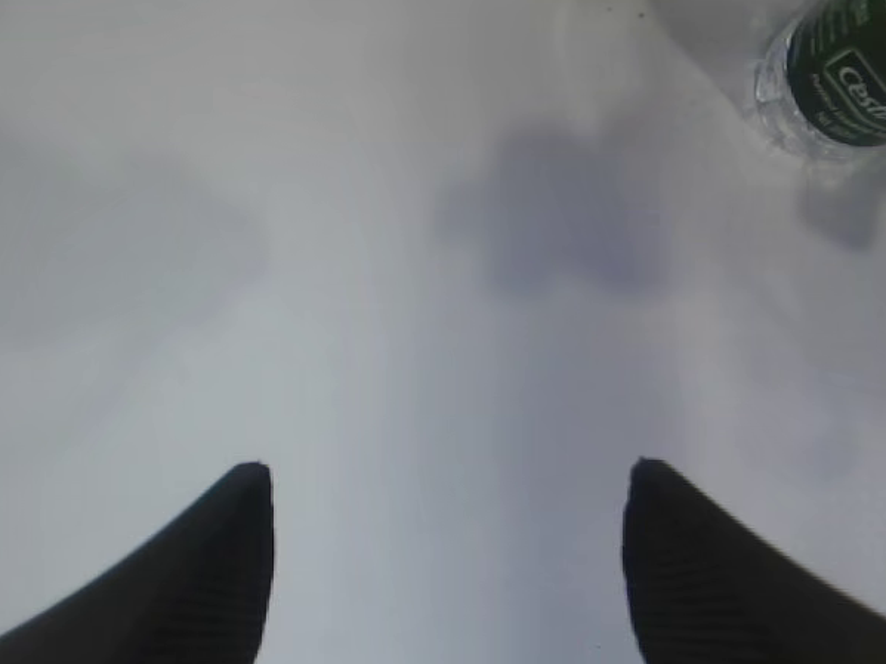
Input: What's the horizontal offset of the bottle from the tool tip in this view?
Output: 132 millimeters right or so.
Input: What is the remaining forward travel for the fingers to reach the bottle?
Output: The bottle is 163 millimeters ahead.
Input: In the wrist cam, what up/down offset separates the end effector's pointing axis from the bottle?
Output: About 57 millimeters up.
